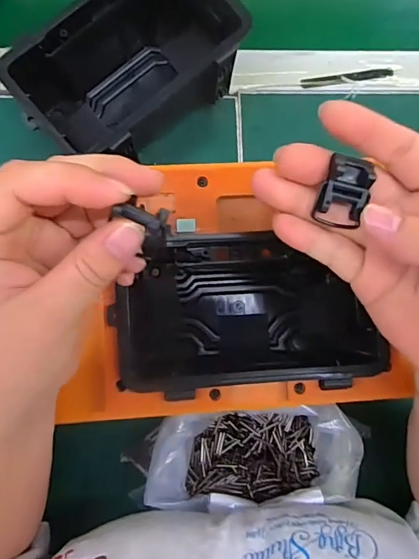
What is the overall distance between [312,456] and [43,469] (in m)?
0.21

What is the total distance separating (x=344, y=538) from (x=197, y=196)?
0.24 meters

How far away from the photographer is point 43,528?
13.57 inches

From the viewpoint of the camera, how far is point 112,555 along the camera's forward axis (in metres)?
0.28

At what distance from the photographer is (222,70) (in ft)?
1.10

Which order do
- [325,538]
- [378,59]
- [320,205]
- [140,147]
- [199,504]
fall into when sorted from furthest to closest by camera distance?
[378,59], [140,147], [199,504], [325,538], [320,205]

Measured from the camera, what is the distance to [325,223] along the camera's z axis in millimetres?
205

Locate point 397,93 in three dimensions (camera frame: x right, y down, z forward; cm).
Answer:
(17.8, -17.6, 40.8)

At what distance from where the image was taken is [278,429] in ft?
1.17

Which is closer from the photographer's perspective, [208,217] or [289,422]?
[208,217]

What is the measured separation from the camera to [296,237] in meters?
0.21

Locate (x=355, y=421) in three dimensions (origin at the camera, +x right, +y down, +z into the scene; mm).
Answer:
(135, 131, 402)

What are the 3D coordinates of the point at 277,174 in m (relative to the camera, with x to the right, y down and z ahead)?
(0.030, -0.047, 0.194)

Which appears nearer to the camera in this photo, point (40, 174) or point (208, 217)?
point (40, 174)

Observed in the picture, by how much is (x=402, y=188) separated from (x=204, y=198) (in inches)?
5.10

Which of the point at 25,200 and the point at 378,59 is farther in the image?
the point at 378,59

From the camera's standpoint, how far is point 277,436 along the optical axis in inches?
14.06

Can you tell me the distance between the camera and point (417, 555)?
286mm

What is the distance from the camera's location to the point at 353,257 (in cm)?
21.2

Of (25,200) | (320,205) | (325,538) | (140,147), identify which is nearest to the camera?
(25,200)

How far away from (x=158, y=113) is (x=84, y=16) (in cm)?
8.8

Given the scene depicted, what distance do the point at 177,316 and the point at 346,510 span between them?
19.2 centimetres

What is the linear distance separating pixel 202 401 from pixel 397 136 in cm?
19.2
